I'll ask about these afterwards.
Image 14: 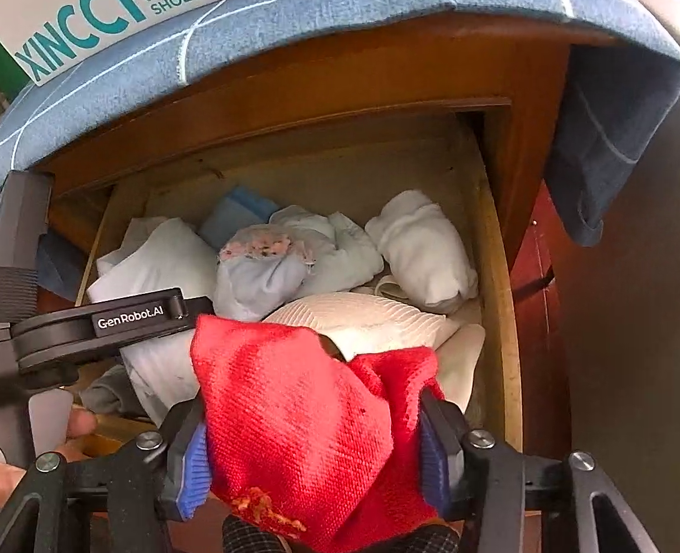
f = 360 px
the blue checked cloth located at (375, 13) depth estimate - 8 cm.
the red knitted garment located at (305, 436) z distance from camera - 9 cm.
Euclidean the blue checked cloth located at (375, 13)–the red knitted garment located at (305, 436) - 12 cm.
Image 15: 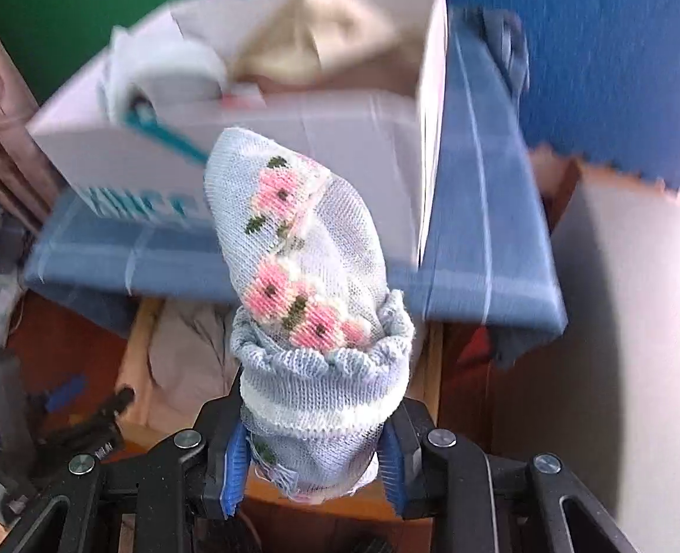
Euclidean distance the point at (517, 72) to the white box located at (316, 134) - 44 cm.
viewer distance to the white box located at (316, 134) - 15 cm.
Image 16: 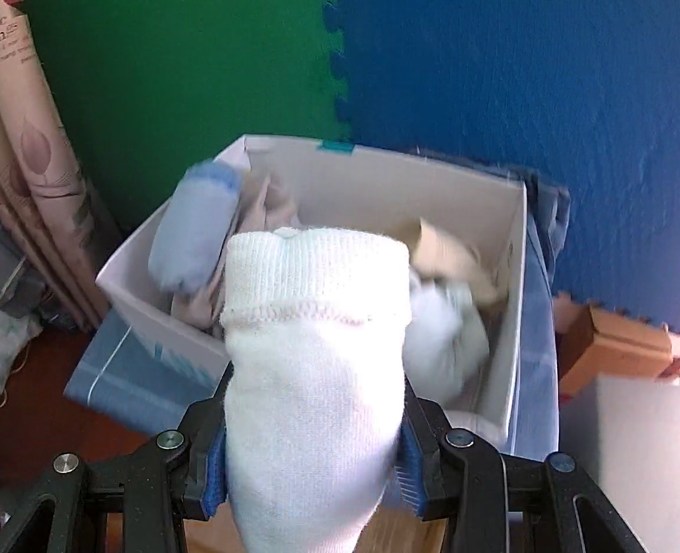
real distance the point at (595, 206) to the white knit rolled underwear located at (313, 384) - 60 cm.
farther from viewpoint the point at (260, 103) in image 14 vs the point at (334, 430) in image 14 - The point at (260, 103) in image 14.
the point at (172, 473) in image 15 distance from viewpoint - 6 cm.
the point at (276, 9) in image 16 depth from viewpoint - 40 cm.
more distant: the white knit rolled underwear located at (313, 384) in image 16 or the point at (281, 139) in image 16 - The point at (281, 139) in image 16.
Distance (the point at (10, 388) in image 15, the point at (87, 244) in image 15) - 15 cm.
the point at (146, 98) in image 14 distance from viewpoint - 11 cm.
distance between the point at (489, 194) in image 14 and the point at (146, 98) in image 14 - 22 cm.
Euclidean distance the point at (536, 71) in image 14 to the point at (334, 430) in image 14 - 19 cm.
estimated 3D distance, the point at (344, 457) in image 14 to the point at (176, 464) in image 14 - 4 cm.
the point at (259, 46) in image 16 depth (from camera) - 45 cm.
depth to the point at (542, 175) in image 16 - 47 cm.
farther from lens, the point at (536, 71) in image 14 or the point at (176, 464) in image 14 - The point at (536, 71) in image 14.
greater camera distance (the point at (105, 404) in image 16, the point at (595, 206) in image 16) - The point at (595, 206) in image 16.
